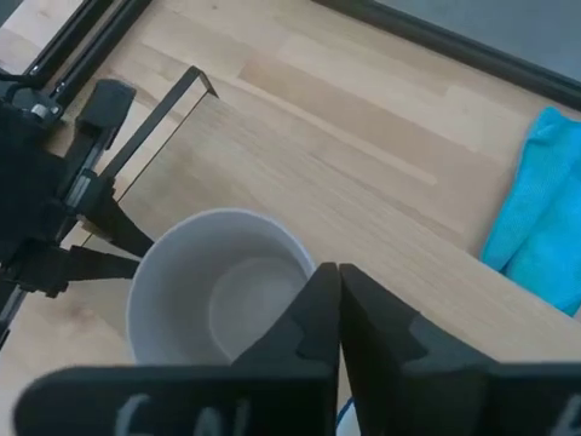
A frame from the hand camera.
<question>What is the direct line distance between the teal cloth at column 574, row 230 and the point at column 450, row 217?</question>
<answer>Close to 11.5 cm.</answer>
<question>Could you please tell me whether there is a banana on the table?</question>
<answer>No, there is no banana in view.</answer>
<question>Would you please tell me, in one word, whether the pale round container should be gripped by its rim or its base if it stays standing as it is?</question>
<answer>Rim</answer>
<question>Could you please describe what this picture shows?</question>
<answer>A wrist camera looks down at a wooden tabletop with a pale round container, a bright blue cloth and a second black robot gripper reaching in from the left.</answer>
